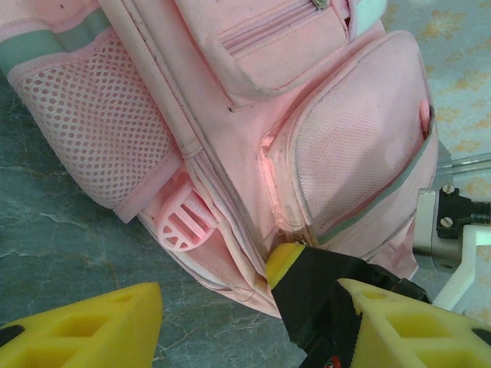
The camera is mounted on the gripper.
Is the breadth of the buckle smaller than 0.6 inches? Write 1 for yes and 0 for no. 0
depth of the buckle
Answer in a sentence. It's about 6.7 inches away.
